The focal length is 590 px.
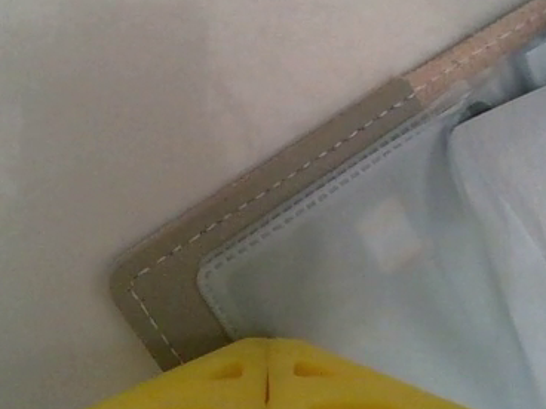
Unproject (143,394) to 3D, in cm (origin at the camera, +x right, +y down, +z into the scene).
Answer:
(-1.6, 2.3, 7.4)

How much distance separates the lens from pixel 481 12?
0.309ft

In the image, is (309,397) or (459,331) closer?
(309,397)

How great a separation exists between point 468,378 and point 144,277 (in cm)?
5.5

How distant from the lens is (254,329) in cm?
9.0

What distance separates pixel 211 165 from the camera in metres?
0.088

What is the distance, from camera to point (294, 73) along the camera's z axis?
88 mm

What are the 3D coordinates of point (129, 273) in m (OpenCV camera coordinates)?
(-0.021, 0.010, 0.088)

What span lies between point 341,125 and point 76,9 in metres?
0.043

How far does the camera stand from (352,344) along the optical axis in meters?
0.093

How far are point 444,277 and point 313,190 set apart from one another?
0.024 metres

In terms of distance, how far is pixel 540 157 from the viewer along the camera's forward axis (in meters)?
0.091

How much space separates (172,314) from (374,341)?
3.2 centimetres

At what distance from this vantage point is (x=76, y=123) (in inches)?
3.19

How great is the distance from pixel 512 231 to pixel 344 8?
0.043m

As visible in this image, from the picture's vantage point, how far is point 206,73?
0.084 metres

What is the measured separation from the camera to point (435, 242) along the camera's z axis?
9.1cm

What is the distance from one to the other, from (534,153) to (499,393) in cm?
4.0

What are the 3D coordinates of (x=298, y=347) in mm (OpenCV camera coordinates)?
(4, 21, 88)
